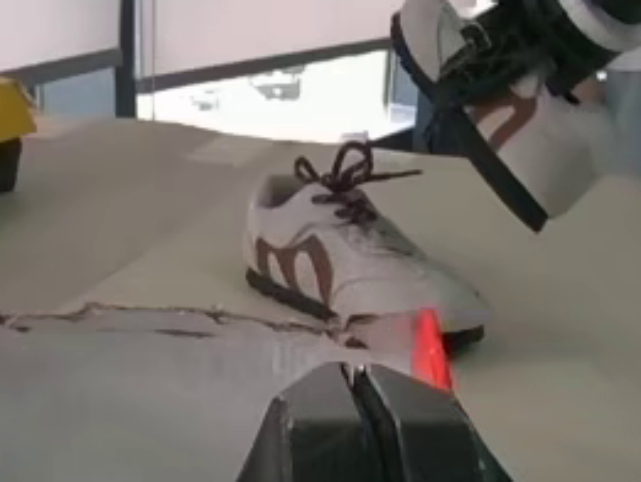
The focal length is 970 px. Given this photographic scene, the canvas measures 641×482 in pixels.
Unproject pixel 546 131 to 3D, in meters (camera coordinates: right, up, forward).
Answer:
(0.096, 0.046, 0.426)

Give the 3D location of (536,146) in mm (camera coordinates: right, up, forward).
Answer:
(92, 40, 427)

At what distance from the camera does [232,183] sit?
2.406 feet

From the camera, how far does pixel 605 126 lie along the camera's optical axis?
0.433 meters

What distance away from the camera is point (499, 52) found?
42.7 centimetres

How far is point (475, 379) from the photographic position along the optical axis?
0.420 metres

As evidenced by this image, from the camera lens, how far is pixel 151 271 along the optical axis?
21.89 inches

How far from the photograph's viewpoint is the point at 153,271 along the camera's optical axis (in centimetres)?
55.6

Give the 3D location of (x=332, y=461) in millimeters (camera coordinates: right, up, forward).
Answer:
(1, -16, 71)

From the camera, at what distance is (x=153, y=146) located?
2.691 ft

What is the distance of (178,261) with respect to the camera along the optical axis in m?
0.576

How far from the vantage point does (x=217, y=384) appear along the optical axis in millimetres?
287

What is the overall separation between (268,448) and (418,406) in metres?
0.013
